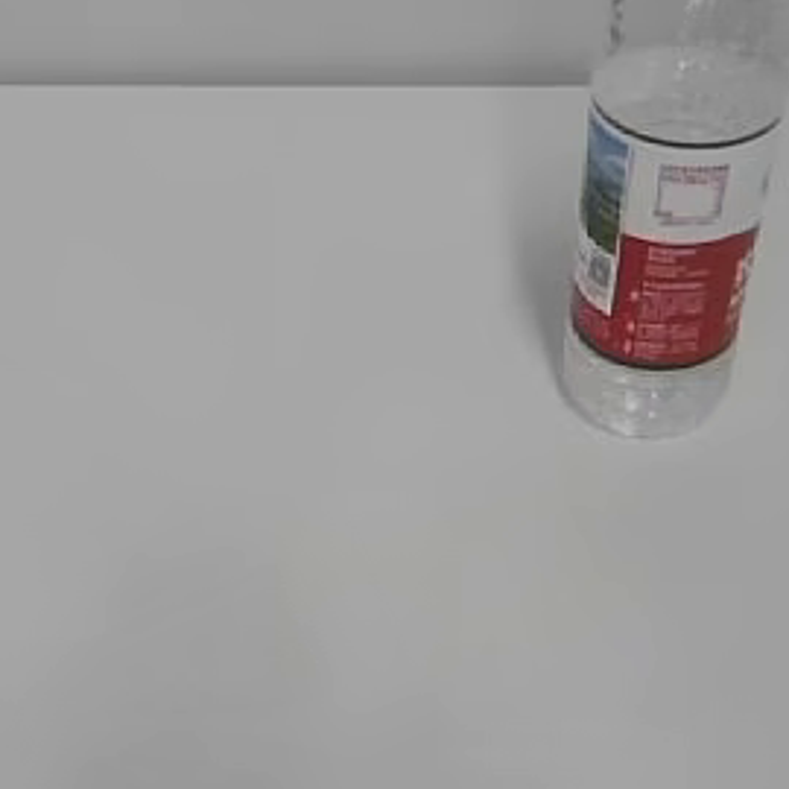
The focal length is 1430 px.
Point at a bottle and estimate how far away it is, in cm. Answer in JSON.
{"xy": [691, 83], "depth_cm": 41.0}
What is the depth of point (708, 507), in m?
0.477
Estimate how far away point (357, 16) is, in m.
0.693
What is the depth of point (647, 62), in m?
0.413
